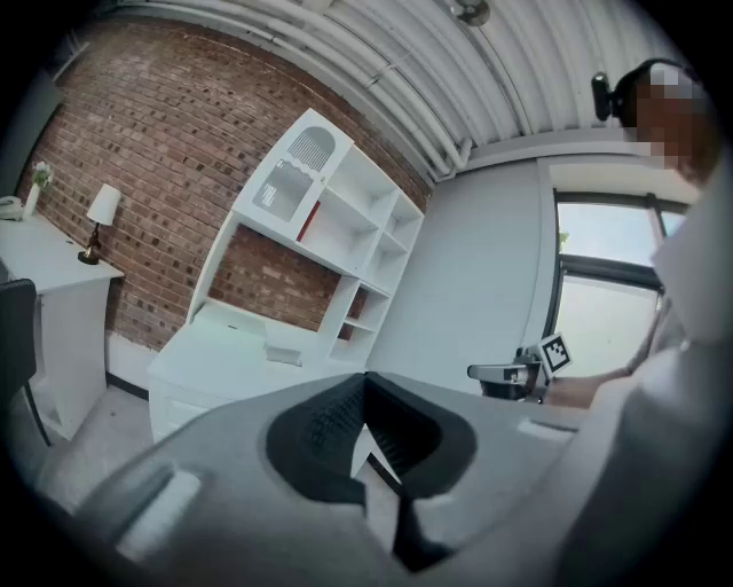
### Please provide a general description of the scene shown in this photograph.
The photograph shows a room with a brick wall, white furniture and exposed white pipes along the ceiling, viewed through a wide-angle lens above a gripper. A white shelving unit with a cabinet stands against the wall, and a desk with a lamp is on the left. A person whose face is blurred is at the right, near a window.

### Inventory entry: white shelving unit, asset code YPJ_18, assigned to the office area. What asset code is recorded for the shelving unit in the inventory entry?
The recorded asset code is YPJ_18.

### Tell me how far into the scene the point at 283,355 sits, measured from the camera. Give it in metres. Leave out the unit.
0.73

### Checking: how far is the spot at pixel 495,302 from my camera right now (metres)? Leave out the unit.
0.93

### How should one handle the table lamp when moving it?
Hold it upright by its base.

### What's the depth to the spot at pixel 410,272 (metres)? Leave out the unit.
1.53

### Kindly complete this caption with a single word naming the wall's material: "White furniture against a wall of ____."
Brick

